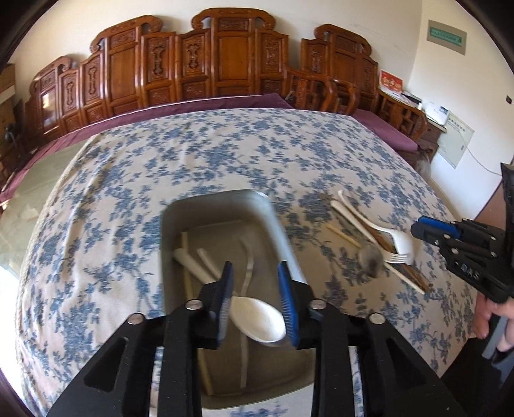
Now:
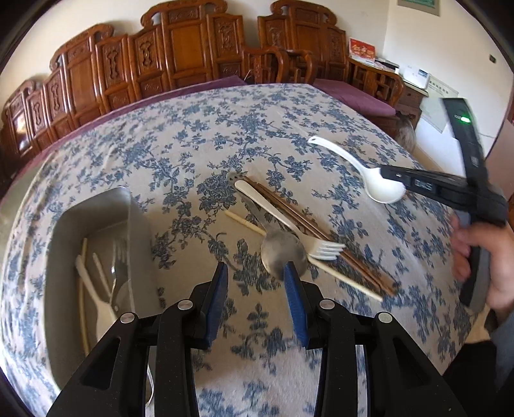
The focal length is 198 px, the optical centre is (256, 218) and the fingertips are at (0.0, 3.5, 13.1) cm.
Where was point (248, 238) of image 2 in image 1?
[346, 246]
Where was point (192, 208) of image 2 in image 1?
[300, 219]
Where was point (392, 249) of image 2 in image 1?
[426, 262]
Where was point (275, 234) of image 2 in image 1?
[367, 245]
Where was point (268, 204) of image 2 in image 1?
[357, 223]
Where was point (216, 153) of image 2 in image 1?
[303, 173]
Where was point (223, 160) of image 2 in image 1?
[311, 181]
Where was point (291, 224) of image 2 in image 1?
[373, 239]
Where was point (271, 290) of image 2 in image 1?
[366, 284]
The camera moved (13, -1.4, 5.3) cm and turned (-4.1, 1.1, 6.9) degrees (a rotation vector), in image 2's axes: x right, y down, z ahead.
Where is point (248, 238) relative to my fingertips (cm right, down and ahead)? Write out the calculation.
Match in image 1: (346, 246)
Lens distortion: too large to triangulate
Estimated depth ≈ 20.3 cm
Right of the camera = (x − centre x) × depth / focal length = (248 − 256) × 20.3 / 198 = -0.8 cm
Down from the camera = (y − centre y) × depth / focal length = (238 − 218) × 20.3 / 198 = 2.1 cm
From the fingertips = (right, down, depth) − fingertips = (-0.8, 2.1, 20.3) − (0.0, 3.5, 13.1) = (-0.8, -1.4, 7.2) cm
Between the fingers? no
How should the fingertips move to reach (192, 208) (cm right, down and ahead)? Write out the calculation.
Match in image 1: (300, 219)
Lens distortion: small
Without the rotation = (300, 219) rotated by (4.1, -1.1, -6.9) degrees = (295, 200)
Shift in x = 295 − 192 = 103 px
Pixels from centre = 295 − 256 = 39 px
Depth = (focal length × move right − pixels from centre × move ahead) / shift = (198 × 13 − 39 × 5.3) / 103 = (2574 − 206.7) / 103 = 2367.3 / 103 = 23.0 cm
Right of the camera ≈ -7.6 cm
Down from the camera ≈ -1.1 cm
From the fingertips = (right, down, depth) − fingertips = (-7.6, -1.1, 23.0) − (0.0, 3.5, 13.1) = (-7.6, -4.6, 9.9) cm
Between the fingers? no
